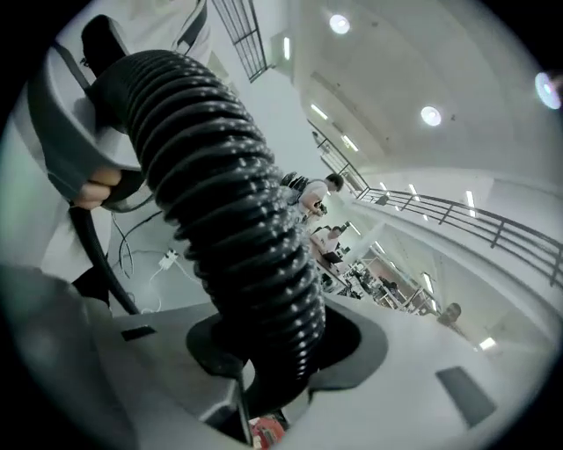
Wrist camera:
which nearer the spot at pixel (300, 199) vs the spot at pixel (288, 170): the spot at pixel (300, 199)
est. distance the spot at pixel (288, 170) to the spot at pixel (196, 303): 3.86 m
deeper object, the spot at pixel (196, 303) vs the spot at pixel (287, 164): the spot at pixel (287, 164)
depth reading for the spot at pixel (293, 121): 3.32 m
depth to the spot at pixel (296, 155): 3.69 m
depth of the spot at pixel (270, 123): 3.29 m
